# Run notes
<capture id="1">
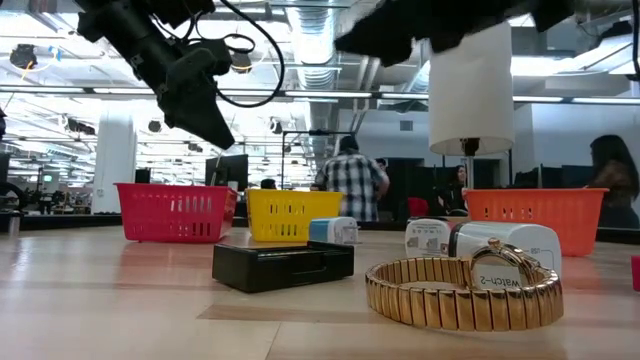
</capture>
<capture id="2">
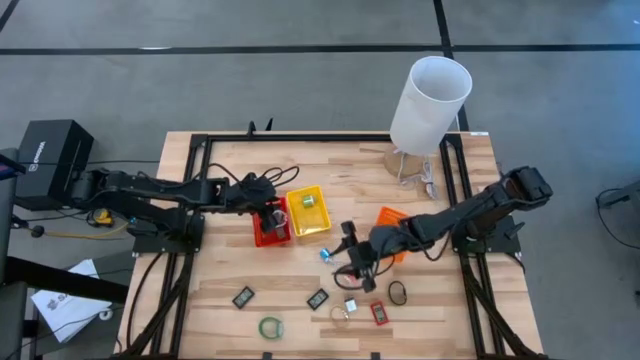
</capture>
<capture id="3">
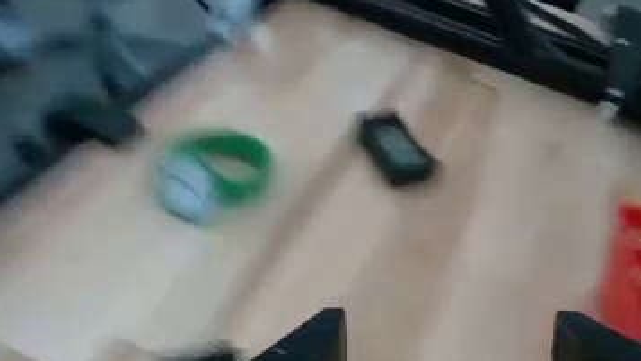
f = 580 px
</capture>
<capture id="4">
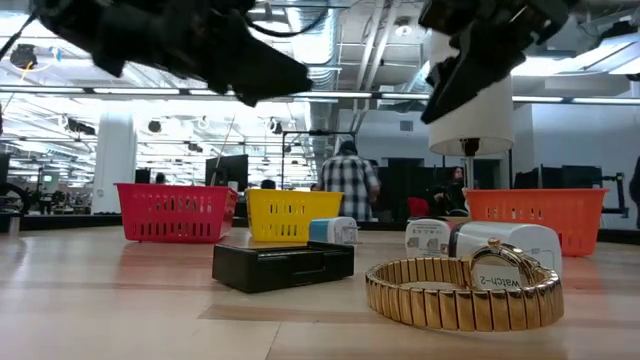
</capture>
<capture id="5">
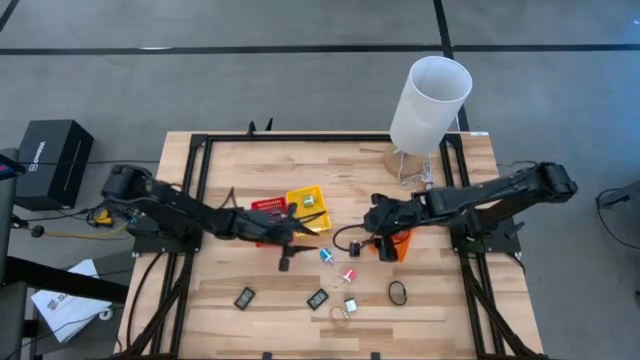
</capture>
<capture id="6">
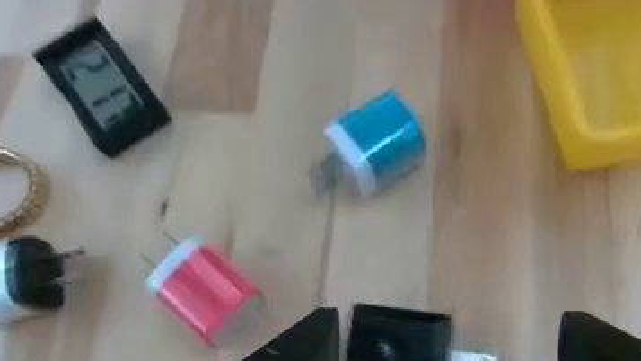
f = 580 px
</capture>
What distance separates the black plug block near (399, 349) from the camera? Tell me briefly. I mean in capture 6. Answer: Close to 20.3 cm.
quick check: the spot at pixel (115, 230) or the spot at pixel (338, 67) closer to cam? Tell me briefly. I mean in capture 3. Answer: The spot at pixel (115, 230), I think.
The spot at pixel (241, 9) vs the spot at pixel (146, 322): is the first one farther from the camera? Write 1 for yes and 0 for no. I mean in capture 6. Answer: 1
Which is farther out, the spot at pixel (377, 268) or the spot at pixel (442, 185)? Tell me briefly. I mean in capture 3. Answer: the spot at pixel (442, 185)
